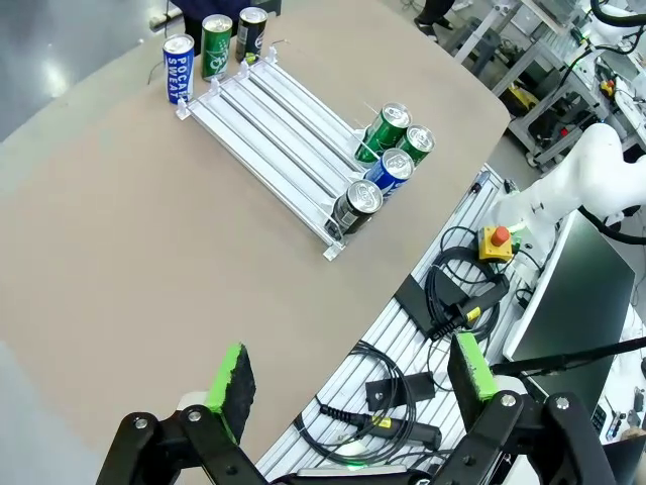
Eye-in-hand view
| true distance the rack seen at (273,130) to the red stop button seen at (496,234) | 54.1 cm |
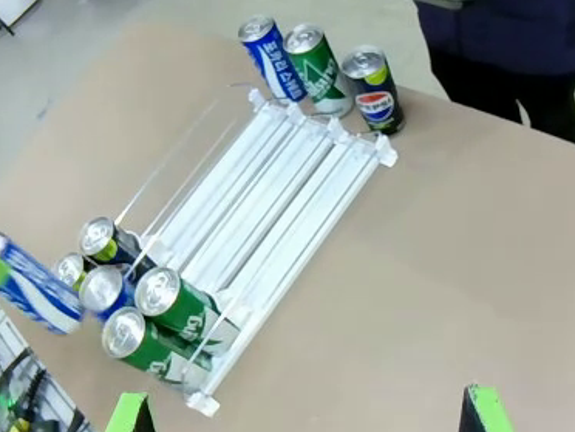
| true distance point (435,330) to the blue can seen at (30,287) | 40.3 cm |
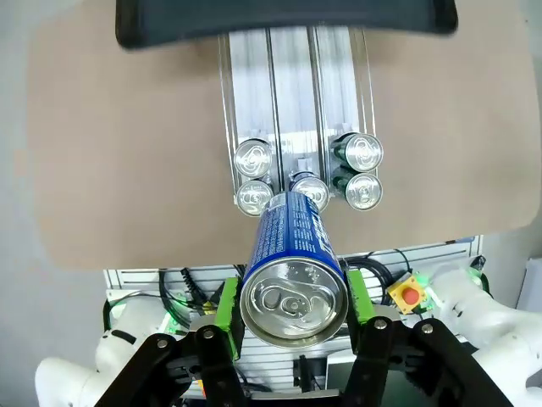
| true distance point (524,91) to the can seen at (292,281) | 72.9 cm |
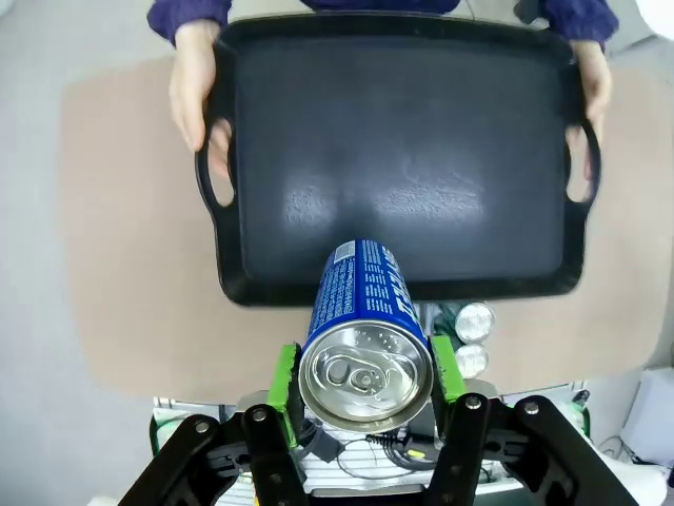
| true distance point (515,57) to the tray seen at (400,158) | 17.3 cm |
